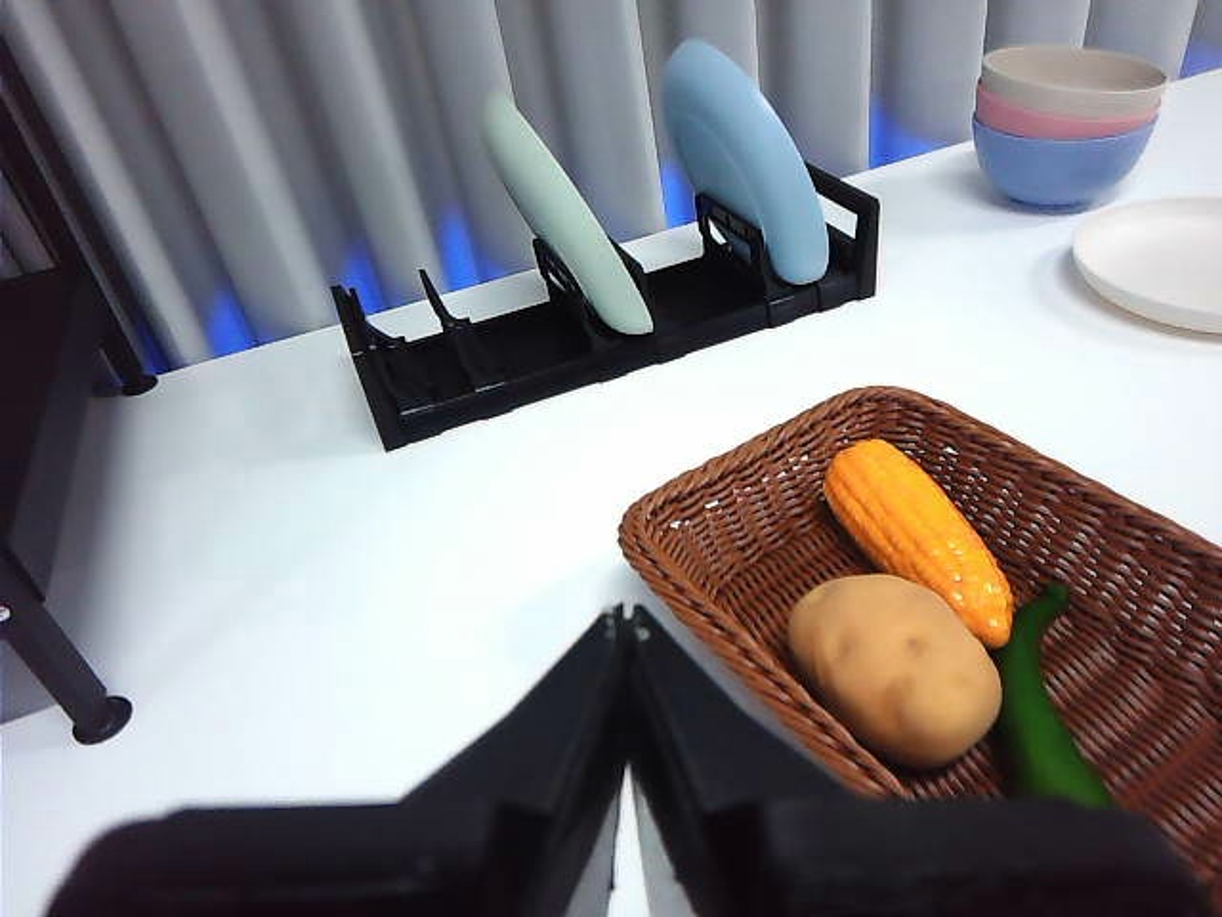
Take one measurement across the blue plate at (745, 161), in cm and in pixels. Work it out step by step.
Physical size ≈ 19.3 cm
Edges: (670, 56), (822, 276)
Size in pixels = sqrt((822 - 670)^2 + (276 - 56)^2) = 267 px
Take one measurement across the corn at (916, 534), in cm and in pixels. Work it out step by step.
Physical size ≈ 11.9 cm
Edges: (837, 455), (1009, 626)
Size in pixels = sqrt((1009 - 837)^2 + (626 - 455)^2) = 243 px
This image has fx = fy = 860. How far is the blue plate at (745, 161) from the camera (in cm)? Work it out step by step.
Depth = focal length * physical size / size in pixels = 860 * 19.3 / 267 = 62.2 cm
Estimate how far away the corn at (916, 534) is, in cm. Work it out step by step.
Depth = focal length * physical size / size in pixels = 860 * 11.9 / 243 = 42.1 cm
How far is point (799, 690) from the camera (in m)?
0.331
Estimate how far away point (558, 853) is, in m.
0.076
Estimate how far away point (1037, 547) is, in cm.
41.6
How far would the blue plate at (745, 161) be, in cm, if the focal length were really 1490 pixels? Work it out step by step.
Depth = focal length * physical size / size in pixels = 1490 * 19.3 / 267 = 107.7 cm
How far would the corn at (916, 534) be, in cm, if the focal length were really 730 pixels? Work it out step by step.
Depth = focal length * physical size / size in pixels = 730 * 11.9 / 243 = 35.7 cm
